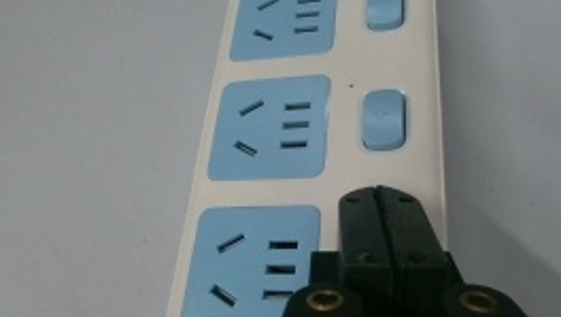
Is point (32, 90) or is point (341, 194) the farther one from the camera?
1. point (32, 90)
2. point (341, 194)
1.
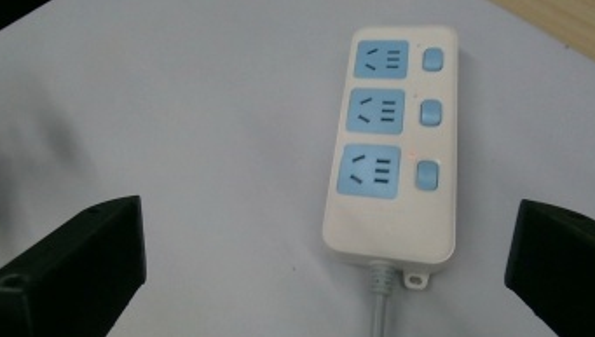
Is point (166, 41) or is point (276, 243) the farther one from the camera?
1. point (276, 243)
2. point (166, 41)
2.
